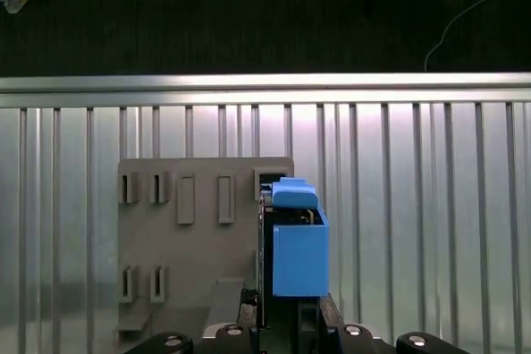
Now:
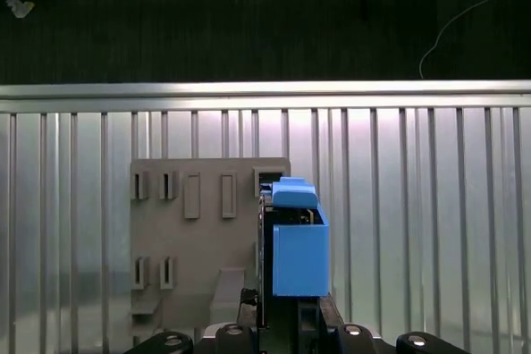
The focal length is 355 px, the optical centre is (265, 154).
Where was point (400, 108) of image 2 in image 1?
[414, 103]
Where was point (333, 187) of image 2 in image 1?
[341, 189]
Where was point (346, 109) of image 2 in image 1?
[355, 104]
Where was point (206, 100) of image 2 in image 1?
[202, 94]
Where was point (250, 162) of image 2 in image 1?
[250, 162]
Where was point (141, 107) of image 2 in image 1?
[130, 102]
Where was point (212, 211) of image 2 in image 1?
[208, 216]
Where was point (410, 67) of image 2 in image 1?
[416, 64]
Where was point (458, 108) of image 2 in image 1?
[476, 103]
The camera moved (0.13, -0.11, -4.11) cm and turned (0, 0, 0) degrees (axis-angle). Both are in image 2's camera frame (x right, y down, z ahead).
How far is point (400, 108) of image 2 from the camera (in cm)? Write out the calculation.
In image 1: (414, 103)
Lens distortion: small
With the camera's turn undone = (414, 103) rotated by (0, 0, 0) degrees = (414, 103)
Shift in x = 414 - 400 = 14 px
Pixels from centre = 414 - 265 = 149 px
Depth = (focal length * move right - pixels from centre * move ahead) / shift = (355 * 0.13 - 149 * (-4.11)) / 14 = (46.15 - (-612.39)) / 14 = 658.54 / 14 = 47.0 cm
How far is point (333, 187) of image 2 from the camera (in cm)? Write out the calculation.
In image 1: (341, 189)
Lens distortion: small
With the camera's turn undone = (341, 189) rotated by (0, 0, 0) degrees = (341, 189)
Shift in x = 341 - 333 = 8 px, too small to triangulate
Estimated depth ≈ 47.1 cm
